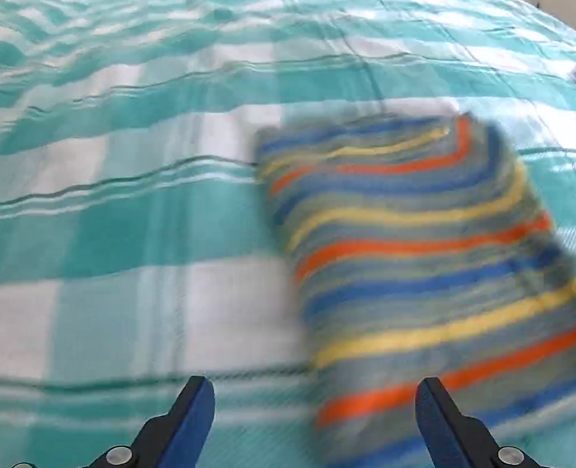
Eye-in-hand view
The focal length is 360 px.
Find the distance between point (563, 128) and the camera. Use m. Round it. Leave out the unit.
0.30
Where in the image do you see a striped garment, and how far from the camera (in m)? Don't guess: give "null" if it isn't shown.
(436, 276), 0.19 m
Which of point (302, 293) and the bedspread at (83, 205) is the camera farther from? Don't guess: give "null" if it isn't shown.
bedspread at (83, 205)
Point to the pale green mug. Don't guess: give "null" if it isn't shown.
null
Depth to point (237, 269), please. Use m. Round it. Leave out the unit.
0.21
